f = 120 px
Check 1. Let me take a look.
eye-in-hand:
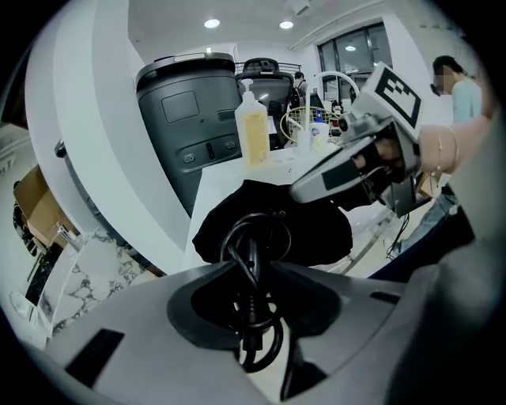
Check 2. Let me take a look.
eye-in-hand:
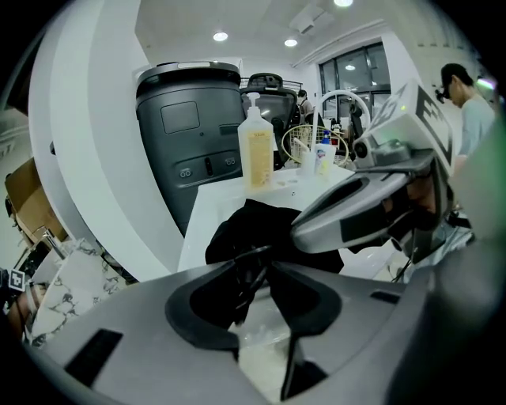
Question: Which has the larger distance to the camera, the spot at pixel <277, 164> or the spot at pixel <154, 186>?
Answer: the spot at pixel <277, 164>

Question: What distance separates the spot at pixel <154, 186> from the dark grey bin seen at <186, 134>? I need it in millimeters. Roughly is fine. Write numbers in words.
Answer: two hundred fifty-nine millimetres

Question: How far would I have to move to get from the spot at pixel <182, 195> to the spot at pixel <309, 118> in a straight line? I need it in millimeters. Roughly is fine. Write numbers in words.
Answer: one thousand eight hundred ninety millimetres

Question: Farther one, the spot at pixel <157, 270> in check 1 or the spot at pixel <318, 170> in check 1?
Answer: the spot at pixel <157, 270> in check 1

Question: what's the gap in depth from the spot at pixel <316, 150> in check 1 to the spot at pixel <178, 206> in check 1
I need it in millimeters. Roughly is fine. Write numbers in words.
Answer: seventy-eight millimetres

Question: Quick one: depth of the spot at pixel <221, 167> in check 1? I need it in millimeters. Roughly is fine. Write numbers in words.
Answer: four hundred seventy-seven millimetres

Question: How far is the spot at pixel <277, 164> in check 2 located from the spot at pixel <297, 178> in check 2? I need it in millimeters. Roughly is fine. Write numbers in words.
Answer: six hundred forty millimetres

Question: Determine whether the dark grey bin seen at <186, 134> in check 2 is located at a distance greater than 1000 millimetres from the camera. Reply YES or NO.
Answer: NO

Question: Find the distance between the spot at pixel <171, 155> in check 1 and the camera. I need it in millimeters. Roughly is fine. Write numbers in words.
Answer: five hundred millimetres

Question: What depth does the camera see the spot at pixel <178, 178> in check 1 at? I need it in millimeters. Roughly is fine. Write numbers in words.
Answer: five hundred sixty-two millimetres

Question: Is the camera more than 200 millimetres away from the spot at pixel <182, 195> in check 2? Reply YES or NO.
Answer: YES

